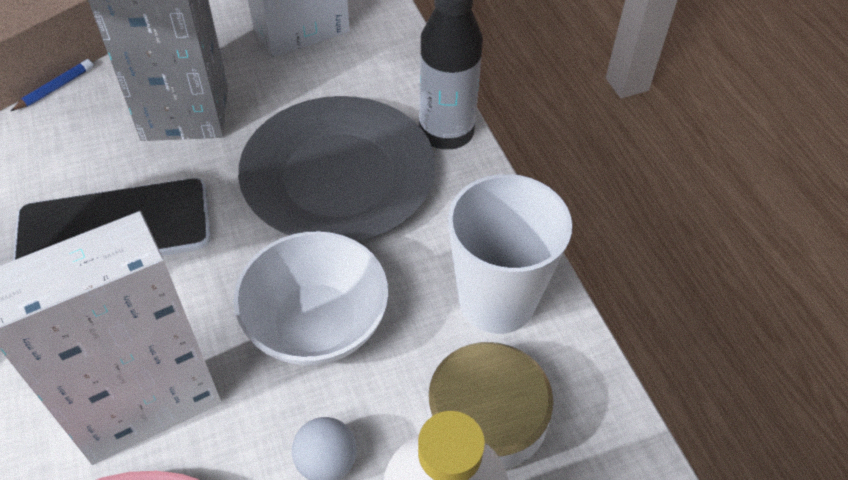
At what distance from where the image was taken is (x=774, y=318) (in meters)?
1.673

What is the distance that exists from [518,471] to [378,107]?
0.349 meters

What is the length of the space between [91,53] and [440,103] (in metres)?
0.351

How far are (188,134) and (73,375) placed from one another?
0.309 meters

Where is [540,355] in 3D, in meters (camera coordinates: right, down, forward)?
(0.087, 0.086, 0.621)

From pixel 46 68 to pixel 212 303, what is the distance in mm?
307

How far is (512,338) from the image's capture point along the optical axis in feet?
2.063

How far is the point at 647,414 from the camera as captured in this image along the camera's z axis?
593mm

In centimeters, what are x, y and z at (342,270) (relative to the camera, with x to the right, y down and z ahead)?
(-6.3, 2.4, 64.7)

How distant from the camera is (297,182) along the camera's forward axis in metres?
0.712

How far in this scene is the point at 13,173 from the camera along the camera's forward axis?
71.9 centimetres

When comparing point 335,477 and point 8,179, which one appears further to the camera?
point 8,179

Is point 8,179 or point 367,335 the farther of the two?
point 8,179

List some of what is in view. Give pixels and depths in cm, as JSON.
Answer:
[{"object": "cup", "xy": [508, 239], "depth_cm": 63.5}, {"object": "bowl", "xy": [311, 297], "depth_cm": 64.3}]

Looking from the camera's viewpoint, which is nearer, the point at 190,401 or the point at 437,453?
the point at 437,453

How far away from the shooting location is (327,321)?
63.0 centimetres

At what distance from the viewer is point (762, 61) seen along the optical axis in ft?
7.004

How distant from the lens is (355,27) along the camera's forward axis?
84.2cm
